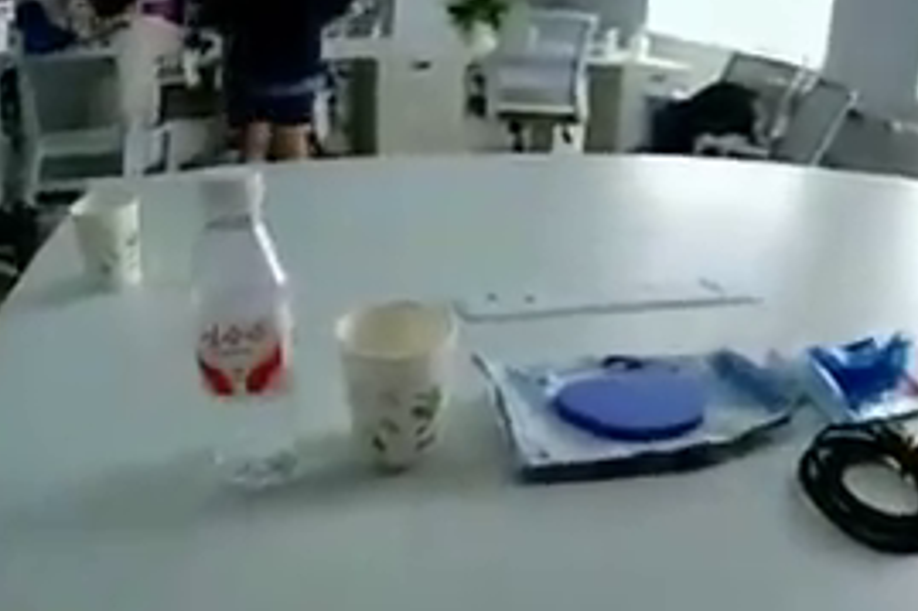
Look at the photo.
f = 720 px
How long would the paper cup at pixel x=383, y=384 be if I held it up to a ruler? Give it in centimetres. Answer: 10.1 centimetres
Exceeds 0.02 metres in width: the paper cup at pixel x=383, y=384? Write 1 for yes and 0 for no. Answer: 1
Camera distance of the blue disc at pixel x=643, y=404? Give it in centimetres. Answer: 48.3 centimetres
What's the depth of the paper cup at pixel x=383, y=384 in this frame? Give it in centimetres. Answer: 38.5 centimetres
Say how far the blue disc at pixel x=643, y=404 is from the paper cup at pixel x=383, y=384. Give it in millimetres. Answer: 184 millimetres
